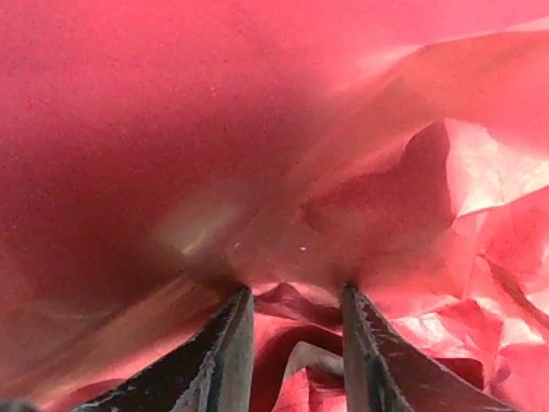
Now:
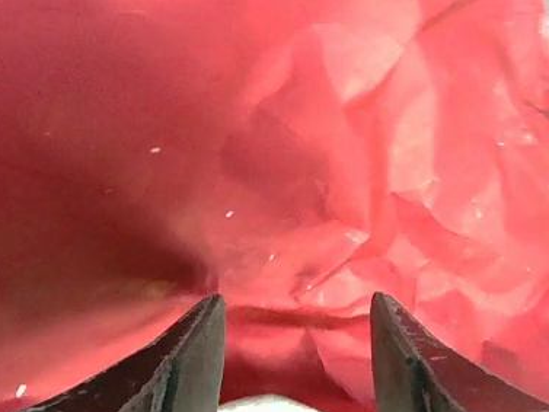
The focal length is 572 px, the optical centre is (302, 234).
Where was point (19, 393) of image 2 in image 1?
out of view
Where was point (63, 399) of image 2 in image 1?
on the gripper
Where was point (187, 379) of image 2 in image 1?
on the gripper
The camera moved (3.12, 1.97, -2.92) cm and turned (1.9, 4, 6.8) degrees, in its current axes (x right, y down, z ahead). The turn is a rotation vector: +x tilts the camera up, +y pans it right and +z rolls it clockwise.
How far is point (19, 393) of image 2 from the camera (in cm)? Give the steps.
Match in image 1: out of view, so can't triangulate
Depth ≈ 17.1 cm
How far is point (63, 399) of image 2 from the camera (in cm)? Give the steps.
Match in image 1: it moves with the camera, so can't triangulate
Depth ≈ 8.2 cm
